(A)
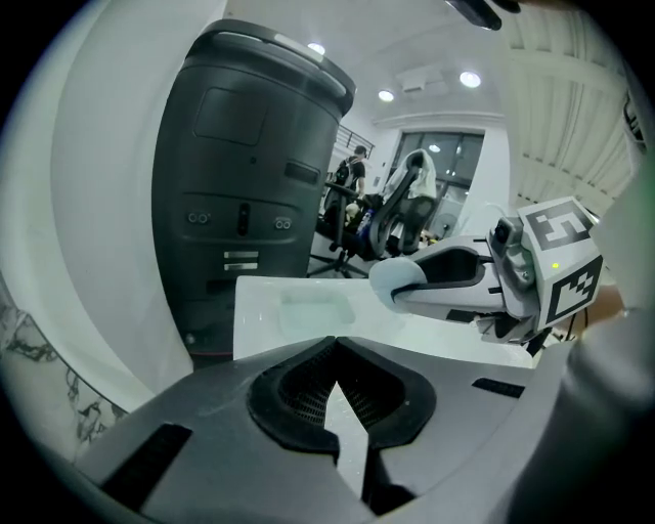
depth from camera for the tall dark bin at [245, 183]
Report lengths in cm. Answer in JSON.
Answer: {"estimate_cm": 33.2}
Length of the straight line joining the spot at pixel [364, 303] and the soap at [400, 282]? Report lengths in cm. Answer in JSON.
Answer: {"estimate_cm": 17.2}
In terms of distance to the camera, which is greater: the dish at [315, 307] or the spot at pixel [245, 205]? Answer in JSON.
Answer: {"estimate": "spot at pixel [245, 205]"}
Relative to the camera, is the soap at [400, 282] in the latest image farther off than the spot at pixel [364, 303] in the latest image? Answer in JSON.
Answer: {"estimate": false}
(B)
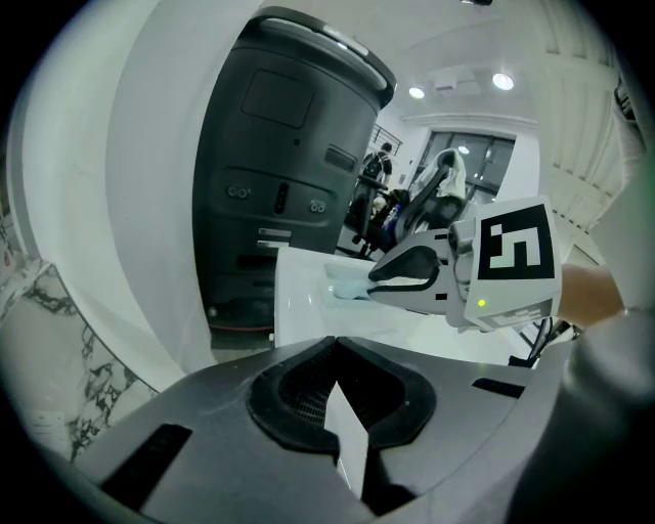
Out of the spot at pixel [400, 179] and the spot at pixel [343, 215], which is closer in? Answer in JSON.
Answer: {"estimate": "spot at pixel [343, 215]"}
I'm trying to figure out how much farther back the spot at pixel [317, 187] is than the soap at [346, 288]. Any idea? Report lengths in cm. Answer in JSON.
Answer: {"estimate_cm": 22.4}
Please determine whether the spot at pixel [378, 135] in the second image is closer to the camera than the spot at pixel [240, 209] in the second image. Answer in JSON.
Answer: {"estimate": false}
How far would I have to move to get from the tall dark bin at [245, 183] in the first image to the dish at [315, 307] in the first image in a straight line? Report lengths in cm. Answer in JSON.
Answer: {"estimate_cm": 33.8}
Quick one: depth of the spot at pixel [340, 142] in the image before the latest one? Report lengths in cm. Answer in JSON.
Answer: {"estimate_cm": 527.7}
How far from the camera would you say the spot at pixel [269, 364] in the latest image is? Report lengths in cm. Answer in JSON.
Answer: {"estimate_cm": 6.5}
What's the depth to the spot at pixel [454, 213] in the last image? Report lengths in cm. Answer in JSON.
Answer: {"estimate_cm": 116.6}
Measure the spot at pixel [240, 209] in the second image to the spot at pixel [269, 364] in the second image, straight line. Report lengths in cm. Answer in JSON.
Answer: {"estimate_cm": 40.8}
